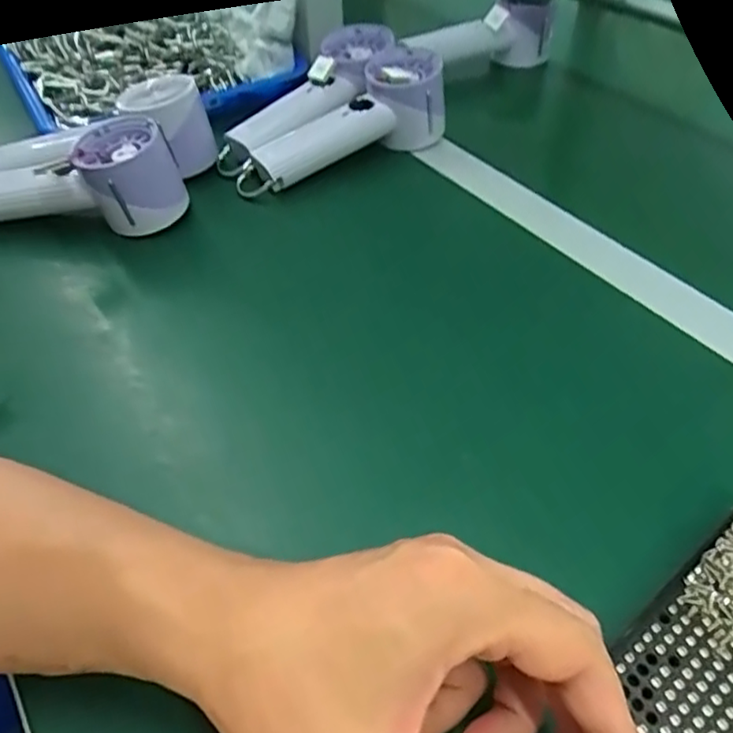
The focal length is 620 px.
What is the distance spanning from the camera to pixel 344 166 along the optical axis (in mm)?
516

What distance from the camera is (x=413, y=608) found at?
17.5 cm

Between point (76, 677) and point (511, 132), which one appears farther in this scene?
point (511, 132)

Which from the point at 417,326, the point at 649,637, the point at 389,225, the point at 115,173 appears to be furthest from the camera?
the point at 417,326

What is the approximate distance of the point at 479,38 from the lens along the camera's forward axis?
62.2 centimetres

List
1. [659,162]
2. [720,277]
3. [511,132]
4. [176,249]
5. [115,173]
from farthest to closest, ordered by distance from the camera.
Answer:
[720,277]
[659,162]
[511,132]
[176,249]
[115,173]

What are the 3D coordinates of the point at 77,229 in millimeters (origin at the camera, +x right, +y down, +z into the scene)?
(-217, -103, 468)

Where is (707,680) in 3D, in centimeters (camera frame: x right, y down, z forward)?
(13.2, 12.2, 24.2)

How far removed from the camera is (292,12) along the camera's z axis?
0.564 meters

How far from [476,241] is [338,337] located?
156mm

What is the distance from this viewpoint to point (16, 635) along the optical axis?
0.702 ft

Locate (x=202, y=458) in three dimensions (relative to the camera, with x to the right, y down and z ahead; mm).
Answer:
(-158, 89, 604)

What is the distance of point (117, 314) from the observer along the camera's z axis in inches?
18.13

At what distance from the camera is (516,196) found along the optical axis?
0.581 metres

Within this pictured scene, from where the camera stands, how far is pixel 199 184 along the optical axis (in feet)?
1.665

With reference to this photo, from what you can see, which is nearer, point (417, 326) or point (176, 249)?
point (176, 249)

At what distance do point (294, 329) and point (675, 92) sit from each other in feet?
2.525

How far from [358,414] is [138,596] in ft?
1.437

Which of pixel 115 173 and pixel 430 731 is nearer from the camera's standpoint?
pixel 430 731

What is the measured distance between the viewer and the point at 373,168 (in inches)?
20.79

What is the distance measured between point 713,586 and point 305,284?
0.378 metres

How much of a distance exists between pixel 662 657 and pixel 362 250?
0.388 m

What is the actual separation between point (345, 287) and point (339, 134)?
0.129 metres
